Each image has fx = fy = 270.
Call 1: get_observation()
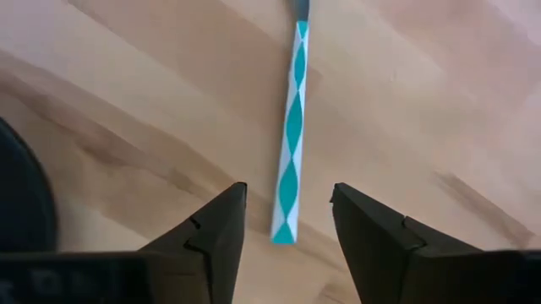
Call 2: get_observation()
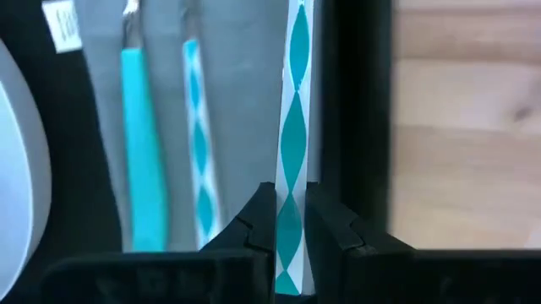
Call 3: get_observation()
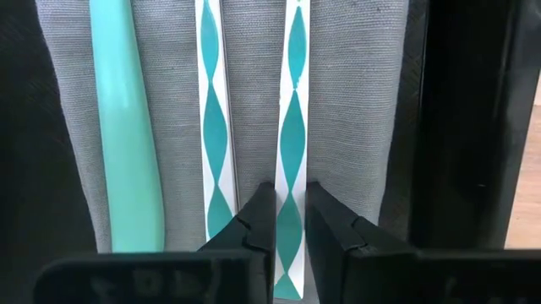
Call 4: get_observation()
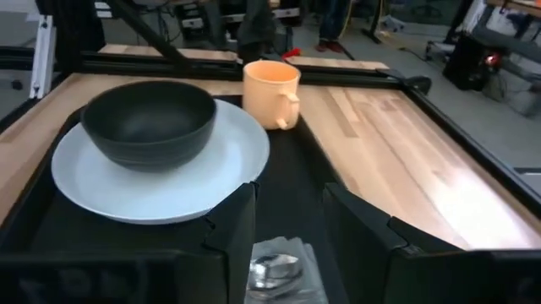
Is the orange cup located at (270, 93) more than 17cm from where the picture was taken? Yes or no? Yes
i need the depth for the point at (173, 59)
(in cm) ~56.0cm
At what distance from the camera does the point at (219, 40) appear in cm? ~36.3cm
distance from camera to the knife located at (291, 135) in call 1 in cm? ~14.9cm
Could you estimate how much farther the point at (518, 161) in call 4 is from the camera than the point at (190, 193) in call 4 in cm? ~162.2cm
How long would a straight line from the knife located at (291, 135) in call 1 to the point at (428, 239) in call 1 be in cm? ~9.5cm
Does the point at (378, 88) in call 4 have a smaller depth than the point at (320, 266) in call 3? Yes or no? No
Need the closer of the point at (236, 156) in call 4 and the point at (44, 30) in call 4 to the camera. The point at (236, 156) in call 4
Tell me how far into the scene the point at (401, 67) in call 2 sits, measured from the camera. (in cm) ~13.1cm
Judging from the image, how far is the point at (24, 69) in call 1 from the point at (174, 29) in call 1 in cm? ~7.8cm
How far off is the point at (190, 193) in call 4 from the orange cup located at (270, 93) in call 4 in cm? ~18.3cm
